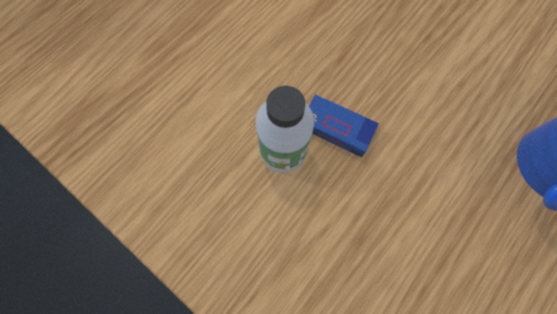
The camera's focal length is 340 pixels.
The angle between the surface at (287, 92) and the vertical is 90°.
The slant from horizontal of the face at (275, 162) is 90°.
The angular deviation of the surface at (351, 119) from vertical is 90°.
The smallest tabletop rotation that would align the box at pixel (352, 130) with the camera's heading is 63°.
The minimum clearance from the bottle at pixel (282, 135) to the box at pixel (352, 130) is 0.006 meters.
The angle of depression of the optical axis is 72°.
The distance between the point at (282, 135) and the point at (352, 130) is 0.106 meters.
